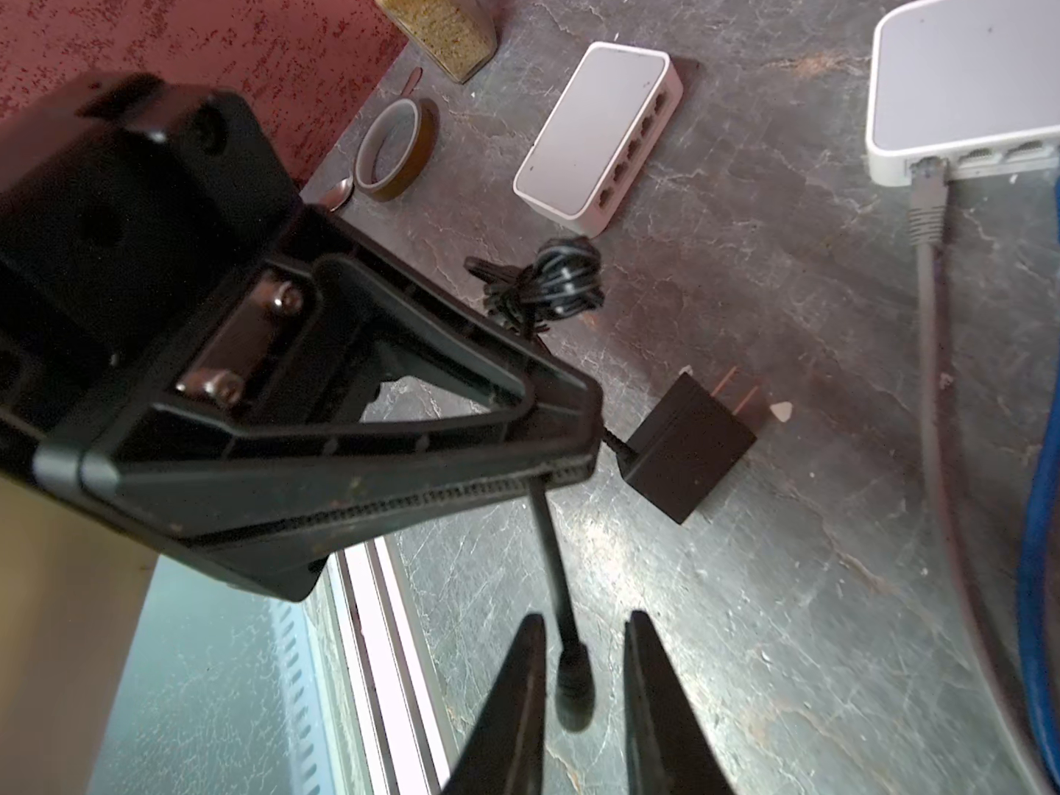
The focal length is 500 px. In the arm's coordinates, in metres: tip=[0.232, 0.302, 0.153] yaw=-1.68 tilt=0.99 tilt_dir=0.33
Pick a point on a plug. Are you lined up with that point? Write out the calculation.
Plug: at (575, 687)
Going straight down, the gripper lands at: (757, 608)
Gap right in the picture ≈ -0.006 m
Gap up in the picture ≈ -0.009 m
Picture right, in the arm's axes = (cos(yaw), sin(yaw)) = (cos(-1.68), sin(-1.68)) = (-0.109, -0.994)
Picture up, in the arm's axes = (-sin(yaw), cos(yaw)) = (0.994, -0.109)
Move = gap right · picture right + gap up · picture up = -0.006 · (-0.109, -0.994) + (-0.009) · (0.994, -0.109) = (-0.008, 0.007) m
Goal = tip + move = (0.232, 0.302) + (-0.008, 0.007) = (0.224, 0.309) m
Length of the move = √((-0.008)² + 0.007²) = 0.011 m
Lined up (within 0.02 m)? 0.011 < 0.02, so yes
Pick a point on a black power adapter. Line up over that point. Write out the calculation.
Black power adapter: at (689, 450)
Going straight down, the gripper lands at: (757, 608)
Gap right in the picture ≈ -0.011 m
Gap up in the picture ≈ 0.056 m
Picture right, in the arm's axes = (cos(yaw), sin(yaw)) = (cos(-1.68), sin(-1.68)) = (-0.109, -0.994)
Picture up, in the arm's axes = (-sin(yaw), cos(yaw)) = (0.994, -0.109)
Move = gap right · picture right + gap up · picture up = -0.011 · (-0.109, -0.994) + 0.056 · (0.994, -0.109) = (0.057, 0.005) m
Goal = tip + move = (0.232, 0.302) + (0.057, 0.005) = (0.289, 0.307) m
Length of the move = √(0.057² + 0.005²) = 0.057 m
Lined up before the move (within 0.02 m)? 0.057 ≥ 0.02, so no
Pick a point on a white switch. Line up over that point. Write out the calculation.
White switch: at (1057, 46)
Going straight down, the gripper lands at: (757, 608)
Gap right in the picture ≈ 0.138 m
Gap up in the picture ≈ 0.175 m
Picture right, in the arm's axes = (cos(yaw), sin(yaw)) = (cos(-1.68), sin(-1.68)) = (-0.109, -0.994)
Picture up, in the arm's axes = (-sin(yaw), cos(yaw)) = (0.994, -0.109)
Move = gap right · picture right + gap up · picture up = 0.138 · (-0.109, -0.994) + 0.175 · (0.994, -0.109) = (0.159, -0.156) m
Goal = tip + move = (0.232, 0.302) + (0.159, -0.156) = (0.391, 0.146) m
Length of the move = √(0.159² + (-0.156)²) = 0.223 m
Lined up before the move (within 0.02 m)? 0.223 ≥ 0.02, so no
